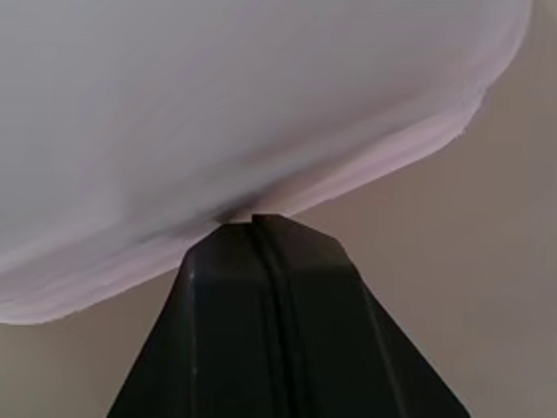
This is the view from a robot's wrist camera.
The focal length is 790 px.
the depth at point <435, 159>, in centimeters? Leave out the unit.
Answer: 9.1
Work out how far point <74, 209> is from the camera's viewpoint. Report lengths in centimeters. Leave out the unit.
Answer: 8.0
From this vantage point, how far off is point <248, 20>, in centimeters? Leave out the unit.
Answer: 8.6
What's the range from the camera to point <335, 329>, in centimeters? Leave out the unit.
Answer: 6.8
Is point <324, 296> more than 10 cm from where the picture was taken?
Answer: no
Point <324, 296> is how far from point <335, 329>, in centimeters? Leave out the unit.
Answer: 0.4
